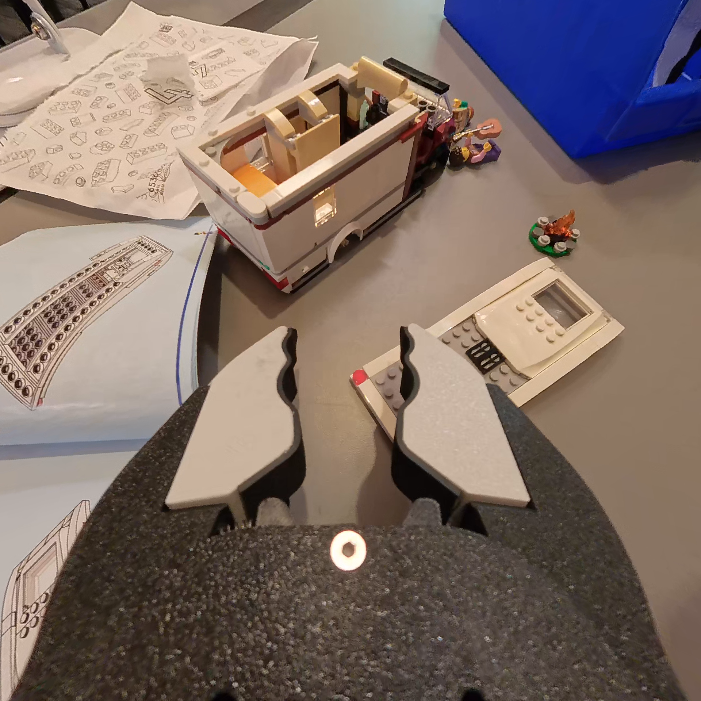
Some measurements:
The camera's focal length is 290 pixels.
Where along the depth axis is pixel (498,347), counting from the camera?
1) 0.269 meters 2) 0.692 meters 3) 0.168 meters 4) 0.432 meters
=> 3) 0.168 meters
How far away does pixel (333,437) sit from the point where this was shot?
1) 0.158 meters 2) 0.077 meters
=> 1) 0.158 meters
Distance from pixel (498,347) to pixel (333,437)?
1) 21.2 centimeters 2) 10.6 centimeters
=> 2) 10.6 centimeters
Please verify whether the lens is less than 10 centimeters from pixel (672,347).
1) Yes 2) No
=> 2) No
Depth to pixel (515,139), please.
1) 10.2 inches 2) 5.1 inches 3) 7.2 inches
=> 1) 10.2 inches
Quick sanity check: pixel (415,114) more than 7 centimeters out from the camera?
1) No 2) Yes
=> 2) Yes
